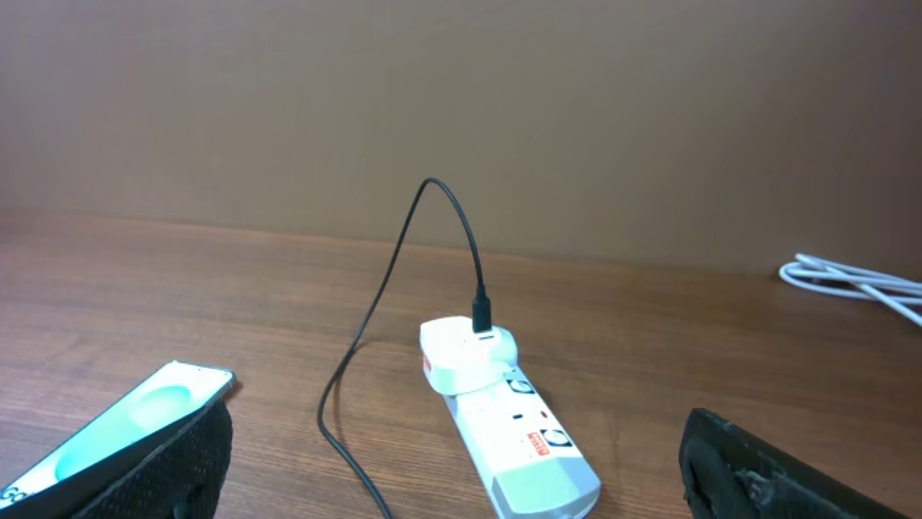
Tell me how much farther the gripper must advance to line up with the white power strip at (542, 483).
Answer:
Estimated 12.6 centimetres.
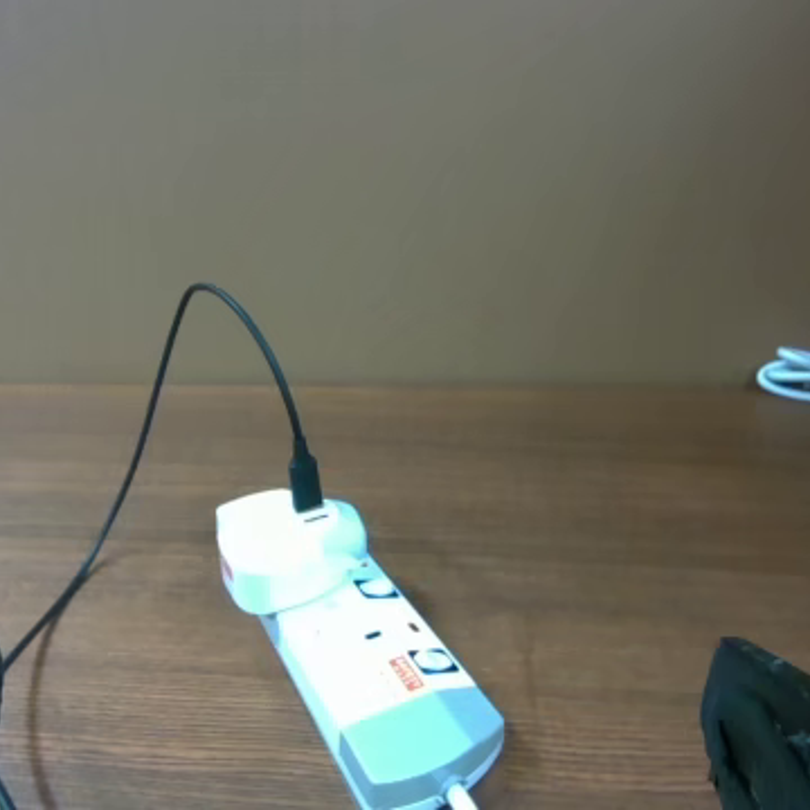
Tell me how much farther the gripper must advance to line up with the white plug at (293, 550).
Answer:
Estimated 20.9 centimetres.
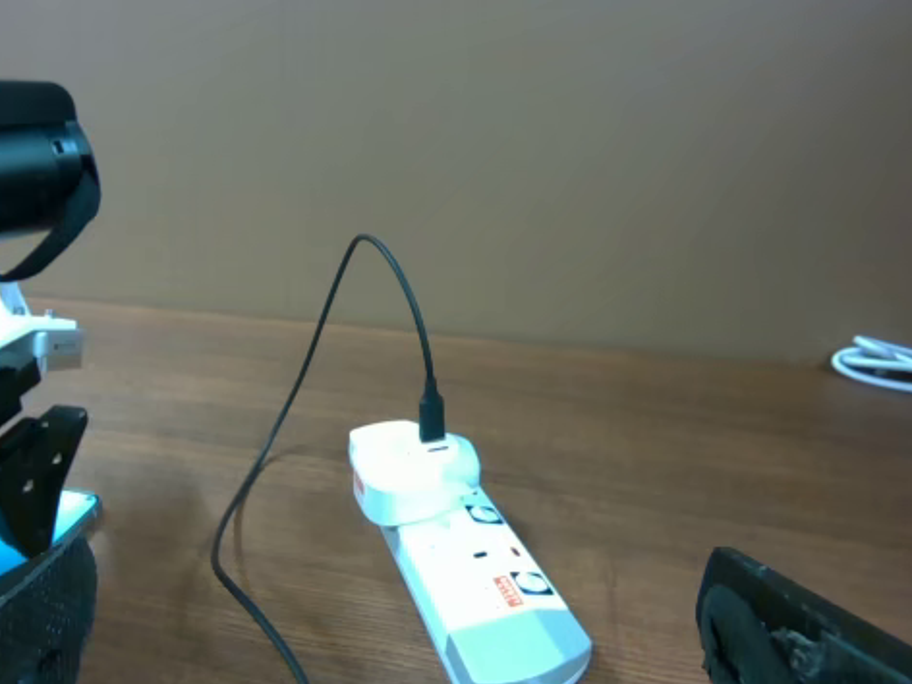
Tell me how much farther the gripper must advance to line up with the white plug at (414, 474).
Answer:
Estimated 20.8 centimetres.
